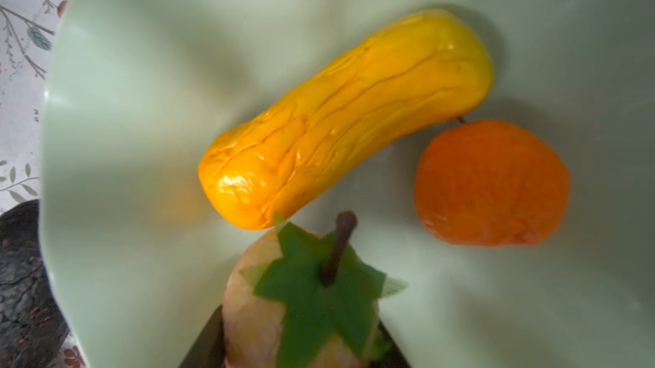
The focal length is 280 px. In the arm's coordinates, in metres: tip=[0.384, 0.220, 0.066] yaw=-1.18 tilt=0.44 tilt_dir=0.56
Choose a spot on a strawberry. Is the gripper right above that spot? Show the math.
Strawberry: at (251, 307)
Going straight down, the gripper lands at: (293, 322)
Gap right in the image ≈ -0.008 m
Gap up in the image ≈ 0.017 m
Image right, in the arm's axes = (cos(yaw), sin(yaw)) = (cos(-1.18), sin(-1.18)) = (0.381, -0.925)
Image up, in the arm's axes = (-sin(yaw), cos(yaw)) = (0.925, 0.381)
Move = gap right · image right + gap up · image up = -0.008 · (0.381, -0.925) + 0.017 · (0.925, 0.381) = (0.013, 0.014) m
Goal = tip + move = (0.384, 0.220) + (0.013, 0.014) = (0.397, 0.234) m
Distance to move = √(0.013² + 0.014²) = 0.019 m
Lined up (within 0.02 m)? 0.019 < 0.02, so yes
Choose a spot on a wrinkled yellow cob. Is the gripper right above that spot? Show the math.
Wrinkled yellow cob: at (344, 119)
Going straight down, the gripper lands at: (293, 322)
Gap right in the image ≈ 0.018 m
Gap up in the image ≈ 0.064 m
Image right, in the arm's axes = (cos(yaw), sin(yaw)) = (cos(-1.18), sin(-1.18)) = (0.381, -0.925)
Image up, in the arm's axes = (-sin(yaw), cos(yaw)) = (0.925, 0.381)
Move = gap right · image right + gap up · image up = 0.018 · (0.381, -0.925) + 0.064 · (0.925, 0.381) = (0.066, 0.008) m
Goal = tip + move = (0.384, 0.220) + (0.066, 0.008) = (0.450, 0.228) m
Distance to move = √(0.066² + 0.008²) = 0.066 m
Lined up (within 0.02 m)? 0.066 ≥ 0.02, so no
